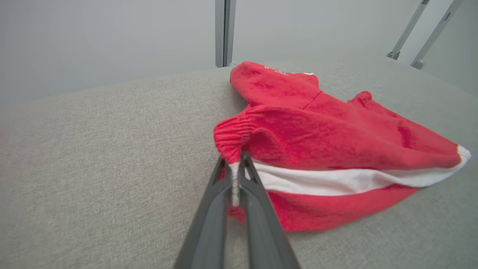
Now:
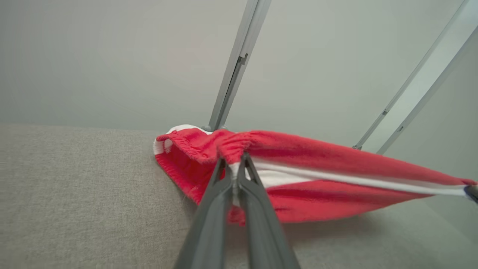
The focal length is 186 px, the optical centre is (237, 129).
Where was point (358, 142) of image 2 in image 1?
[395, 45]
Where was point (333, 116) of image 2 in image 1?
[359, 18]
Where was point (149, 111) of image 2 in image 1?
[154, 57]
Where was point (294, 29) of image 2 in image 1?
out of view
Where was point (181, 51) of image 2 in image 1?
out of view
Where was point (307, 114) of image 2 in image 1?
[326, 22]
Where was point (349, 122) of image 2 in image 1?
[381, 21]
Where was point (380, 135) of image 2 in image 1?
[421, 30]
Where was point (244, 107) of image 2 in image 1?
[250, 30]
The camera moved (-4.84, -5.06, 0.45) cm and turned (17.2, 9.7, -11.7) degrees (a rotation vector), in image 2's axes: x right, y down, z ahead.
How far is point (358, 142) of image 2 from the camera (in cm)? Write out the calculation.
In image 1: (395, 45)
Lens distortion: too large to triangulate
Depth by eye ≈ 115.7 cm
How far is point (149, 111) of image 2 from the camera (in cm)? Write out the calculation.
In image 1: (154, 57)
Lens distortion: small
Without the rotation = (154, 57) rotated by (-17.2, -9.7, 11.7) degrees = (133, 94)
Parallax in y = 94 - 111 = -17 px
Pixels from centre = 94 - 129 = -35 px
Depth = (focal length × move down - pixels from centre × move ahead) / parallax = (186 × (-5.06) - (-35) × 0.45) / (-17) = (-941.16 - (-15.75)) / (-17) = -925.41 / (-17) = 54.4 cm
